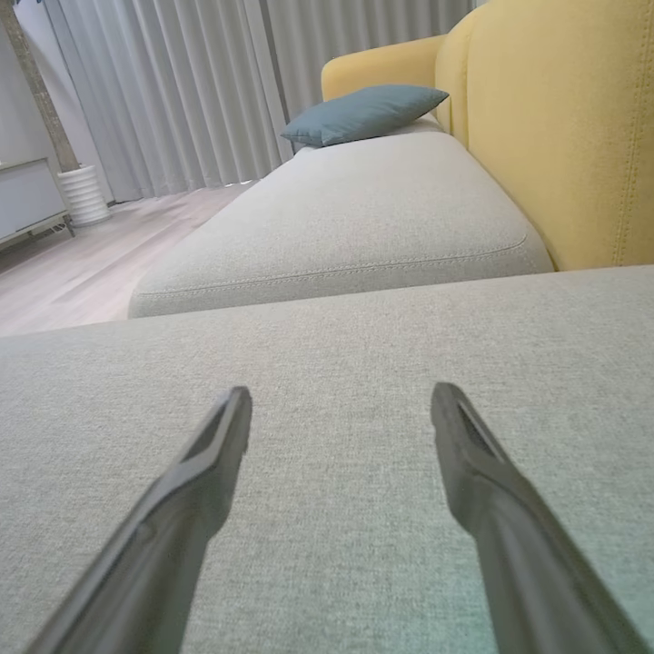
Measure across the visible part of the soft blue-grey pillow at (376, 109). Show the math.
True size ≈ 55.9 cm
Endpoints: (289, 139), (438, 89)
Size in pixels = sqrt((438 - 289)^2 + (139 - 89)^2) = 157 px
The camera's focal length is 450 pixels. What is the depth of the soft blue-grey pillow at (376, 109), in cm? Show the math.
Distance from the camera = focal length * true size / size in pixels = 450 * 55.9 / 157 = 160.2 cm
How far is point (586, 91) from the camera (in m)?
0.425
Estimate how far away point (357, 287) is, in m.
0.529
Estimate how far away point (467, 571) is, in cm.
13.5
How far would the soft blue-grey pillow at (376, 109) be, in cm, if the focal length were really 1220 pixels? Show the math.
Distance from the camera = focal length * true size / size in pixels = 1220 * 55.9 / 157 = 434.4 cm
